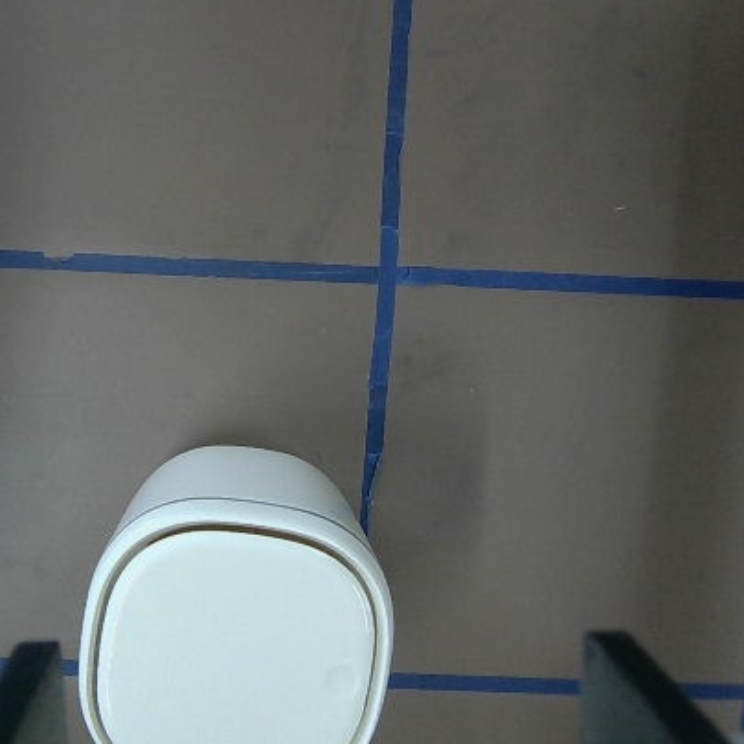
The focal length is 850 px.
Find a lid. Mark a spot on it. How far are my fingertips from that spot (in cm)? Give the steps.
Where the fingertips would meet: pixel (318, 660), depth ~ 16.0 cm
Lid: pixel (236, 651), depth ~ 35.0 cm
Forward = object depth - fingertip depth = 35.0 - 16.0 = 19.0 cm
Right of the fingertips ~ -2.1 cm
Down from the fingertips ~ 6.8 cm
Straight-line distance = sqrt(forward**2 + right**2 + down**2) = sqrt(19.0**2 + (-2.1)**2 + 6.8**2) = 20.3 cm
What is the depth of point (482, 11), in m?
0.445
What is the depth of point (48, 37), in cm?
44.4
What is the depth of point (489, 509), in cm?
48.5
